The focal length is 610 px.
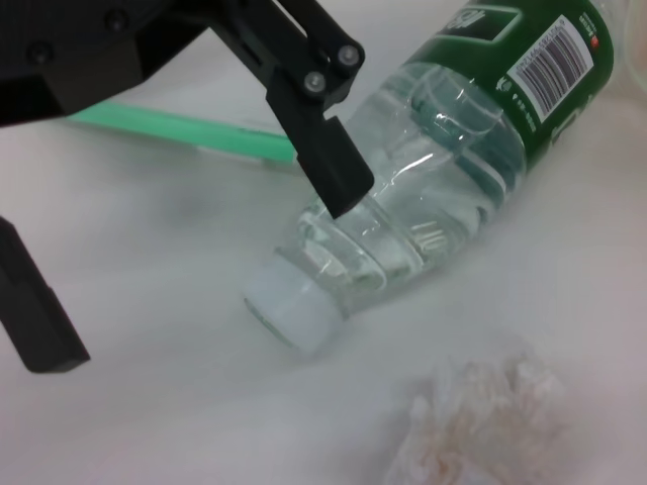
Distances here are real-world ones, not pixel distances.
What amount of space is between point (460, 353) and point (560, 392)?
0.120ft

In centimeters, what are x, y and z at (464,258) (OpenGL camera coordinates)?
(5.2, -0.6, -23.6)

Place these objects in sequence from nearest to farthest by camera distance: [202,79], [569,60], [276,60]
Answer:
[276,60] < [569,60] < [202,79]

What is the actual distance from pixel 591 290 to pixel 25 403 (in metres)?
0.208

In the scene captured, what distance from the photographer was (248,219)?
0.242 metres

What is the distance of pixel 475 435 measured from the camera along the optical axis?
212mm

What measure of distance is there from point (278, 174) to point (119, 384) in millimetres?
100

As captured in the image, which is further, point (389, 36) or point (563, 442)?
point (389, 36)

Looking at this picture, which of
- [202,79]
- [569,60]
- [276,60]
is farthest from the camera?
[202,79]

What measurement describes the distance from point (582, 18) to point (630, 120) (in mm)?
73

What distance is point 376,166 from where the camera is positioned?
19.4cm

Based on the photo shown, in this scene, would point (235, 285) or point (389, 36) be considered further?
point (389, 36)

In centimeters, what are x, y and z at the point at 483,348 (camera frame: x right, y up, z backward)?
(5.6, -3.8, -22.3)

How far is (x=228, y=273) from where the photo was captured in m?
0.233

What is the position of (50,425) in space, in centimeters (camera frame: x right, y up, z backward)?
(-9.6, -6.3, -21.3)

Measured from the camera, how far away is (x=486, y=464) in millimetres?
209

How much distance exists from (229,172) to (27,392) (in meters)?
0.109

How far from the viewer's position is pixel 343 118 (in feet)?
0.853

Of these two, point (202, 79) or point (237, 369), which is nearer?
point (237, 369)

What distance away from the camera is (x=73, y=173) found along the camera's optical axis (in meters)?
0.249

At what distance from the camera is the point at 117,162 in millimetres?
251

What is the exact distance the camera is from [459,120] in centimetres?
19.4
